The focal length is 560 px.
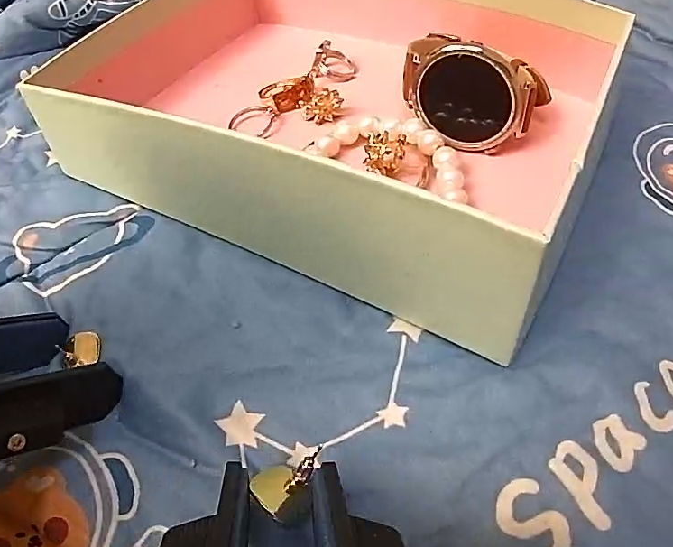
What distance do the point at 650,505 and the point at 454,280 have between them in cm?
7.5

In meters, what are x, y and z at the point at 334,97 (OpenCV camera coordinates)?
(0.000, -0.073, 0.221)

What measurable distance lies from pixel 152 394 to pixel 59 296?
58 mm

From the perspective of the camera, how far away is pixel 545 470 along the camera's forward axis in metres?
0.12

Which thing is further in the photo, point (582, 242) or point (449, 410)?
point (582, 242)

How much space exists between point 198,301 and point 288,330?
3.1 cm

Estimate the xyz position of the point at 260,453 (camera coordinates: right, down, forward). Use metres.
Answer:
(-0.019, 0.045, 0.132)

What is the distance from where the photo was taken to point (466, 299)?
5.21 inches

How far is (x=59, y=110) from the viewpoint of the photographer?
17.9 centimetres

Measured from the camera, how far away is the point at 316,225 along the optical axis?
146 millimetres

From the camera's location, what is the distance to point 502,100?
18.4cm

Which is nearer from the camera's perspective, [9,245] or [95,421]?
[95,421]

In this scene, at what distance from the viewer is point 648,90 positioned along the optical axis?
0.23 metres

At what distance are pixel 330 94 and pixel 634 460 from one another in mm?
174

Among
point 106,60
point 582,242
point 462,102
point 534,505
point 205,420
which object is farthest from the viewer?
point 106,60

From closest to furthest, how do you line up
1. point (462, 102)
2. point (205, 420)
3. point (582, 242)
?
point (205, 420) < point (582, 242) < point (462, 102)

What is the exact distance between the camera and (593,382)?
0.14m

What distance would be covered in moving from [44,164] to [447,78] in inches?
6.81

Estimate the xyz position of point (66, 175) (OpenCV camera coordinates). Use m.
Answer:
(-0.115, -0.045, 0.218)

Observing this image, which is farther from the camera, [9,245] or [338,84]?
[338,84]

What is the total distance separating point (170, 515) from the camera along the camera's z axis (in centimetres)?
12.0

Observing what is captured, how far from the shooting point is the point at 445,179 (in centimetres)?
18.4

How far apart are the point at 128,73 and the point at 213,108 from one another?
0.144 feet
